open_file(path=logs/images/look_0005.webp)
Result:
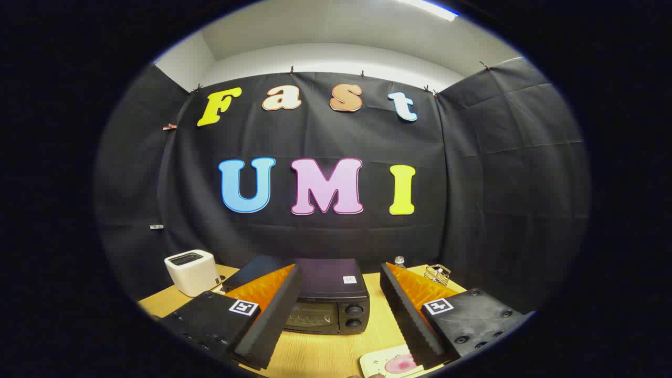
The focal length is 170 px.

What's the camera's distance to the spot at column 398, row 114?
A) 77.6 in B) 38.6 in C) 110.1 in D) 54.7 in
B) 38.6 in
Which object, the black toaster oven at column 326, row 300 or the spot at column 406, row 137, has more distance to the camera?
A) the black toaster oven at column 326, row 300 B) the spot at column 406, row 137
B) the spot at column 406, row 137
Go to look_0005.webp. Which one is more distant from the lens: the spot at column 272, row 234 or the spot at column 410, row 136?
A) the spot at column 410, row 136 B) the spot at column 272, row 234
A) the spot at column 410, row 136
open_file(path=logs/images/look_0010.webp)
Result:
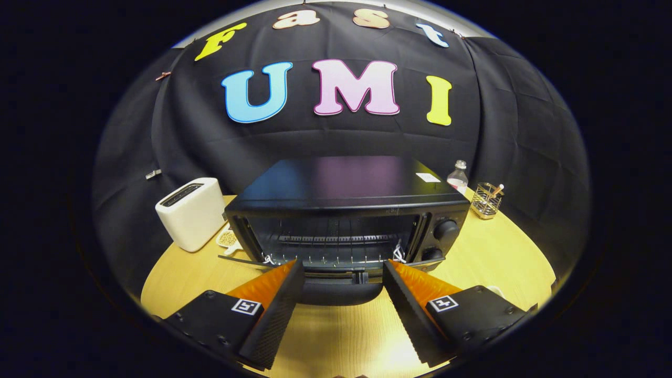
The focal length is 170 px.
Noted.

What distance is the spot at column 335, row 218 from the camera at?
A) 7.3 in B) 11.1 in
A) 7.3 in
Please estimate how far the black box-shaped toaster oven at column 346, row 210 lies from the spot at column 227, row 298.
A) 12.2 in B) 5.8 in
B) 5.8 in
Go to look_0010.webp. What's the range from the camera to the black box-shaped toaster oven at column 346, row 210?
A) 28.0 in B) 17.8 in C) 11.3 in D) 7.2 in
D) 7.2 in
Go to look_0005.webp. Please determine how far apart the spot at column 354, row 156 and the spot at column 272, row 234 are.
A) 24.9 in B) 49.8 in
A) 24.9 in
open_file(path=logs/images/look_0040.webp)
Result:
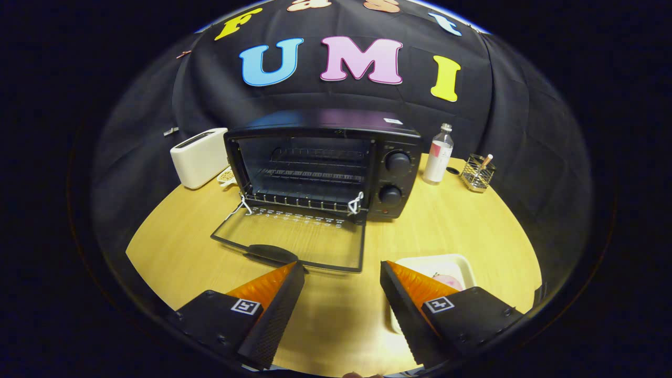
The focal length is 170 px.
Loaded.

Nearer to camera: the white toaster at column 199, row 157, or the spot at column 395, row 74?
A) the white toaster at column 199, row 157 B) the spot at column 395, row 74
A) the white toaster at column 199, row 157
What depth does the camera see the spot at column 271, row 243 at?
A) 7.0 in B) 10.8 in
B) 10.8 in
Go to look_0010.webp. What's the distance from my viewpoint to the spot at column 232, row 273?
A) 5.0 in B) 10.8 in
B) 10.8 in
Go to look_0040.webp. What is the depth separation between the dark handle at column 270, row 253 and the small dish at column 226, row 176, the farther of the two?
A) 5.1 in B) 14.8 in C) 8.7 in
C) 8.7 in
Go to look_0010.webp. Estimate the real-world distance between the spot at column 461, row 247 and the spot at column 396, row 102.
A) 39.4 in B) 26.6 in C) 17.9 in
B) 26.6 in
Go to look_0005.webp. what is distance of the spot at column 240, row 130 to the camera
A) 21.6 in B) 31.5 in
B) 31.5 in
